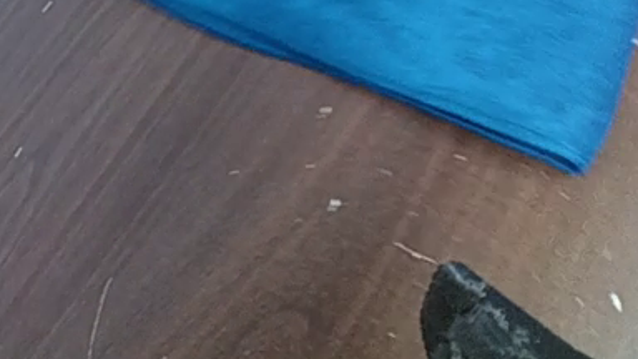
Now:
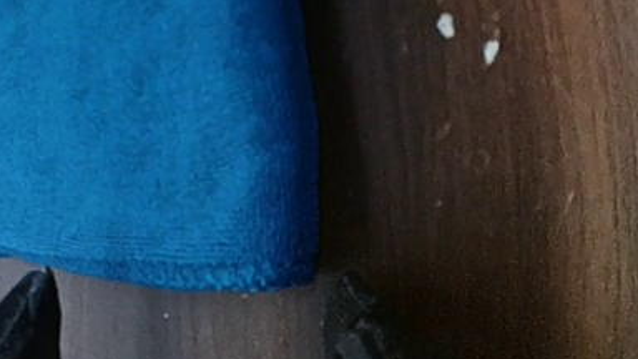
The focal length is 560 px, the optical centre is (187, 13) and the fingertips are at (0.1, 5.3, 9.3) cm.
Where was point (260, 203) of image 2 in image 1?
[594, 131]
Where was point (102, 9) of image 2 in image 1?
out of view
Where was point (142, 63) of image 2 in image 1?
[533, 28]
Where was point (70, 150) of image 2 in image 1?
[446, 36]
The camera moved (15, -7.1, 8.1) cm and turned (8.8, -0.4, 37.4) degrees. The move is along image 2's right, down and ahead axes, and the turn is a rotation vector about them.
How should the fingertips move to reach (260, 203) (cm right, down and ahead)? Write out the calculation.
In image 1: (594, 131)
Lens distortion: too large to triangulate
Estimated depth ≈ 9.8 cm
Right of the camera ≈ 1.3 cm
Down from the camera ≈ 3.5 cm
Offset = (right, down, depth) - fingertips = (1.3, 3.5, 9.8) - (0.1, 5.3, 9.3) = (1.2, -1.8, 0.5) cm
Between the fingers? maybe
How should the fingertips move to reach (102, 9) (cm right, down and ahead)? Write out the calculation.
In image 1: out of view, so can't triangulate
Estimated depth ≈ 16.3 cm
Right of the camera = (x - centre x) × depth / focal length = (102 - 187) × 16.3 / 560 = -2.5 cm
Down from the camera = (y - centre y) × depth / focal length = (9 - 13) × 16.3 / 560 = -0.1 cm
Offset = (right, down, depth) - fingertips = (-2.5, -0.1, 16.3) - (0.1, 5.3, 9.3) = (-2.6, -5.4, 7.0) cm
Between the fingers? no
